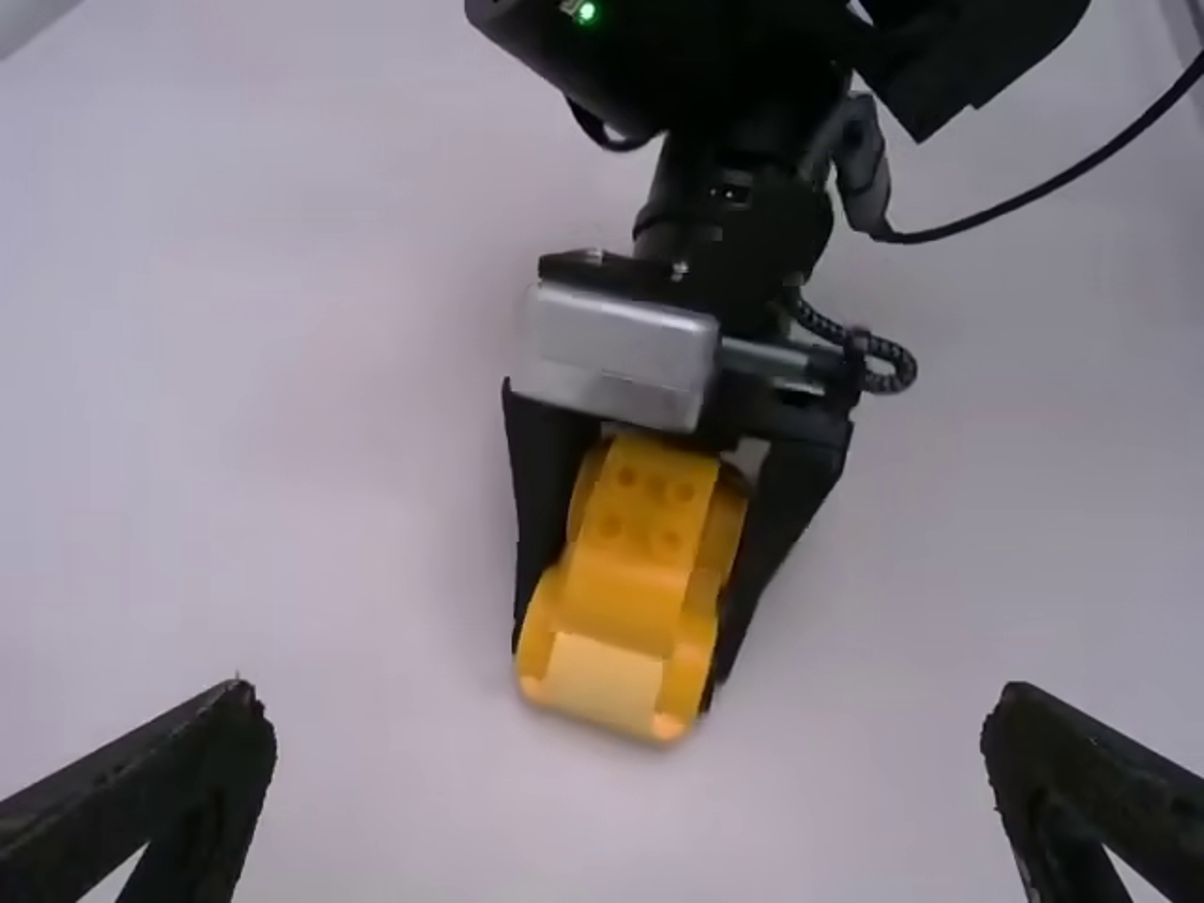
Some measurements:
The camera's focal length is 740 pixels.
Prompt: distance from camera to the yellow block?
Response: ~210mm

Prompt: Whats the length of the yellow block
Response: ~85mm

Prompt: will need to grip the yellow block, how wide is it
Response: ~48mm

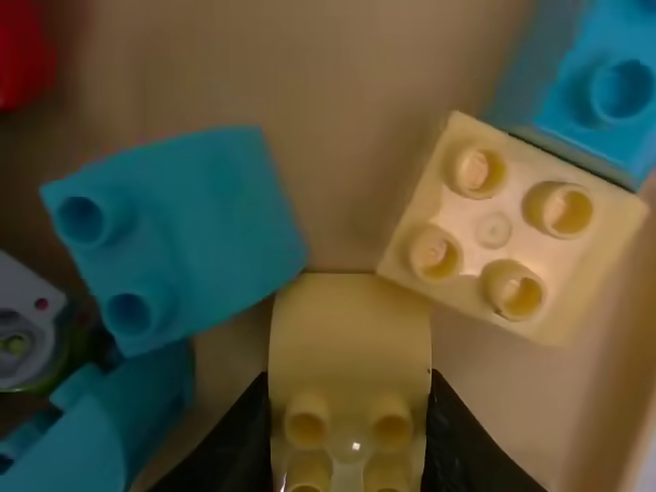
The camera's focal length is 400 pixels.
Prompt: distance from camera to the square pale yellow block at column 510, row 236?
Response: ~71mm

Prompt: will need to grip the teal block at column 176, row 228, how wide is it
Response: ~40mm

